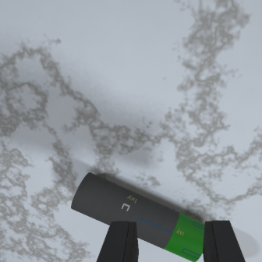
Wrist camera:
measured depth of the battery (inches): 6
